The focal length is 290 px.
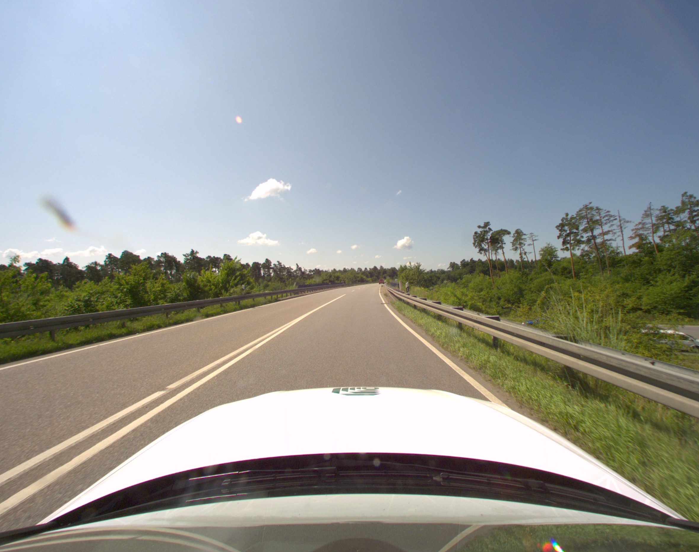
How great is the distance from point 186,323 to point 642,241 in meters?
102

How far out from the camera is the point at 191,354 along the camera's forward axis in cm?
614

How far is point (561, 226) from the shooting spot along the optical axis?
73279mm

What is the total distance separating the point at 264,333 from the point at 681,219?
8977 cm

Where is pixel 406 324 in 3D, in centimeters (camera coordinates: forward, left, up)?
(969, -190, -162)

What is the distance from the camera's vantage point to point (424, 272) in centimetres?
7205

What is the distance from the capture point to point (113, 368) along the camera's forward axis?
5306 mm

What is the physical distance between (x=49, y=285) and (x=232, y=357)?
9.70 metres

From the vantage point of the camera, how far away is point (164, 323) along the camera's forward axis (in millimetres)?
10166

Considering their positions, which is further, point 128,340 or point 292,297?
point 292,297

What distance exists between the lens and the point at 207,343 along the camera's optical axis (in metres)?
7.20

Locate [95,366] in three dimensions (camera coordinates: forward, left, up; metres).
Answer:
(5.44, 4.78, -1.68)

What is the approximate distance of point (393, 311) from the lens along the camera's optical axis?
13.7 metres

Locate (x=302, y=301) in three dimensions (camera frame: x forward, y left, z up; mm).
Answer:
(20677, 3421, -1864)

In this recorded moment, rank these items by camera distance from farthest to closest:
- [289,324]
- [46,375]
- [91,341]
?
[289,324]
[91,341]
[46,375]

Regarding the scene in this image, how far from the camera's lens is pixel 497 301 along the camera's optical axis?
67976mm

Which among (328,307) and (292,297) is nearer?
(328,307)

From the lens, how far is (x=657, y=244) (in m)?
68.0

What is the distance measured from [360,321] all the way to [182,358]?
19.7 feet

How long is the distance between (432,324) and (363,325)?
2258 mm

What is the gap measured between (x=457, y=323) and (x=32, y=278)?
13472 millimetres

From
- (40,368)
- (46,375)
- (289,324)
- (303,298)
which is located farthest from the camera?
(303,298)

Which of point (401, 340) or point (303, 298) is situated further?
point (303, 298)
